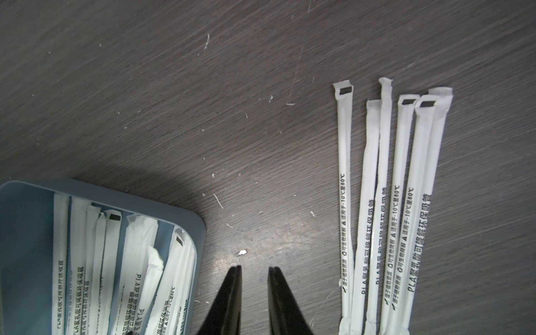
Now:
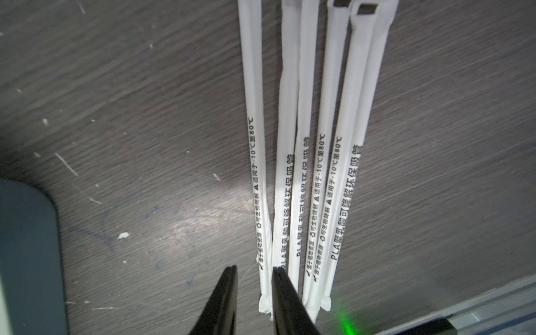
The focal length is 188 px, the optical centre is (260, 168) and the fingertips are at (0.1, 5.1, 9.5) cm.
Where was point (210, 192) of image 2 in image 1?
[307, 224]
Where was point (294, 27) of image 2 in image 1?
[375, 118]
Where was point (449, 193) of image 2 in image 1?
[525, 239]
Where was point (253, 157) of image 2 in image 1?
[343, 201]
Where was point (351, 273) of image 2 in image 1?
[428, 309]
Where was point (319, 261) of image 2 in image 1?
[397, 291]
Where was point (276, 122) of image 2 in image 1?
[360, 176]
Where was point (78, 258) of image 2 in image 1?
[210, 266]
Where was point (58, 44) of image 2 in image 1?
[230, 134]
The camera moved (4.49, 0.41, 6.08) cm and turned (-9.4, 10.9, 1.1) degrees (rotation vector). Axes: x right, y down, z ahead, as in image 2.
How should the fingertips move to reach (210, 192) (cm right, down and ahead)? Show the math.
In image 1: (307, 224)
Lens distortion: small
Corrected for the turn = (307, 224) rotated by (9.4, -10.9, -1.1) degrees = (270, 190)
Shift in x = 270 − 210 = 60 px
Pixels from centre = 270 − 260 = 10 px
Depth = (focal length × move right − pixels from centre × move ahead) ÷ shift = (188 × 4.49 − 10 × 6.08) ÷ 60 = (844.12 − 60.8) ÷ 60 = 783.32 ÷ 60 = 13.1 cm
Right of the camera = (x − centre x) × depth ÷ focal length = (210 − 260) × 13.1 ÷ 188 = -3.5 cm
Down from the camera = (y − centre y) × depth ÷ focal length = (192 − 168) × 13.1 ÷ 188 = 1.7 cm
From the fingertips = (right, down, depth) − fingertips = (-3.5, 1.7, 13.1) − (0.1, 5.1, 9.5) = (-3.6, -3.4, 3.6) cm
Is that point where the fingertips would close? no
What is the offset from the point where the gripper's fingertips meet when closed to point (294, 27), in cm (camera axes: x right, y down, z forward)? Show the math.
In image 1: (375, 118)
Lens distortion: small
Corrected for the turn = (375, 118) rotated by (9.4, -10.9, -1.1) degrees = (334, 88)
Shift in y = 88 − 27 = 61 px
Pixels from centre = 88 − 168 = -80 px
Depth = (focal length × move down − pixels from centre × move ahead) ÷ shift = (188 × 0.41 − (-80) × 6.08) ÷ 61 = (77.08 − (-486.4)) ÷ 61 = 563.48 ÷ 61 = 9.2 cm
Right of the camera ≈ 1.7 cm
Down from the camera ≈ -6.5 cm
From the fingertips = (right, down, depth) − fingertips = (1.7, -6.5, 9.2) − (0.1, 5.1, 9.5) = (1.6, -11.6, -0.3) cm
Is that point where the fingertips would close? no
